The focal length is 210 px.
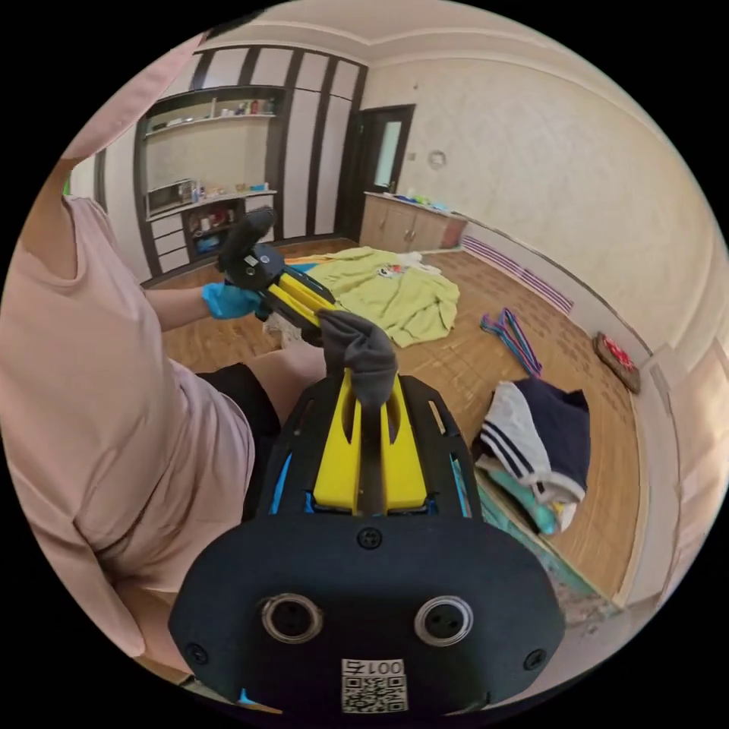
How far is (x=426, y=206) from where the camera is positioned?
1.686 metres

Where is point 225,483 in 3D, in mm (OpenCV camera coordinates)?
(-188, 149, 221)

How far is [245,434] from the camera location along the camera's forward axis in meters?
0.306

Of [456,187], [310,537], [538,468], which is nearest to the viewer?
[310,537]

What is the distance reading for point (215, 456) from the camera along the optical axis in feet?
0.746

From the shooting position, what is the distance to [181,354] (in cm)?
119.4

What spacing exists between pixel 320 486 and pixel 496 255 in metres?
2.405

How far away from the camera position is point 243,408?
354 mm

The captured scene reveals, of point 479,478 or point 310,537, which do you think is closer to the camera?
point 310,537

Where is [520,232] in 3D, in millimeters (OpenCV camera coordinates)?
(1445, -1294, 1441)

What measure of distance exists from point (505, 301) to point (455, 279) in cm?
37.9

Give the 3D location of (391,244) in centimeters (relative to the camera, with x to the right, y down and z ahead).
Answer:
(27.4, -143.5, 217.3)

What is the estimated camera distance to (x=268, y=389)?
40.4 centimetres

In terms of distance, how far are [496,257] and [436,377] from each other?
1.927 m

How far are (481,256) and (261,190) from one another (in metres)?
2.887

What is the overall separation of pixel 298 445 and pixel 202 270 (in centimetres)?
315.1

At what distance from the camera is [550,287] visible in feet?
4.686

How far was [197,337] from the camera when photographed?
1.323m

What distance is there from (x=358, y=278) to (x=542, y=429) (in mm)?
807

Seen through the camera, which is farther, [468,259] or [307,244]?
[307,244]

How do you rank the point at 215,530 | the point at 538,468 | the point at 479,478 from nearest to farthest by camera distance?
the point at 215,530 → the point at 538,468 → the point at 479,478

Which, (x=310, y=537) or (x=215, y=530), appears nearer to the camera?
(x=310, y=537)

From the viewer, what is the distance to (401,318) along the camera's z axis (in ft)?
2.456
